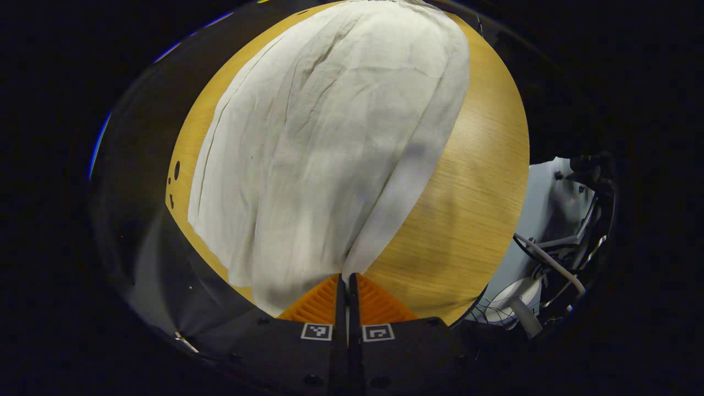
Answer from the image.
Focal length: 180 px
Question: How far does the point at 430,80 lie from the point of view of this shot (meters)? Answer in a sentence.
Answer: Measured from the camera, the point at 430,80 is 0.117 m away.

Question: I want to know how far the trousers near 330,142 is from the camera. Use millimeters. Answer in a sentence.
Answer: Looking through the camera, the trousers near 330,142 is about 145 mm away.

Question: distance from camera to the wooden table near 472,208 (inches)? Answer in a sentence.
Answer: The estimated depth of the wooden table near 472,208 from the camera is 4.5 in.

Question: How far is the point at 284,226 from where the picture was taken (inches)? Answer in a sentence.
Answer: The distance from the camera to the point at 284,226 is 6.1 in.

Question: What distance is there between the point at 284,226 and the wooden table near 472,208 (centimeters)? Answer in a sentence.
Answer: The real-world distance between the point at 284,226 and the wooden table near 472,208 is approximately 16.4 cm.

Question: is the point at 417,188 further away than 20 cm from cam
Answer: No.

